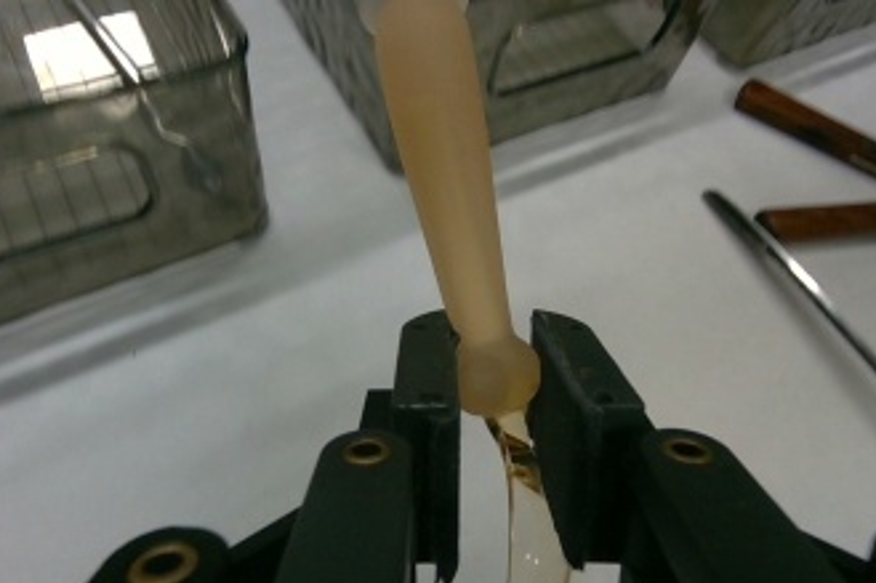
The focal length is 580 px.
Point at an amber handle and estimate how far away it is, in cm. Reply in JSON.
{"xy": [762, 102], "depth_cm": 26.8}
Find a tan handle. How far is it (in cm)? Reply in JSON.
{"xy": [422, 41], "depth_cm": 8.9}
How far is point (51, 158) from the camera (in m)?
0.139
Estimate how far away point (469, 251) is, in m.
0.089
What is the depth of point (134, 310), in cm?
19.0
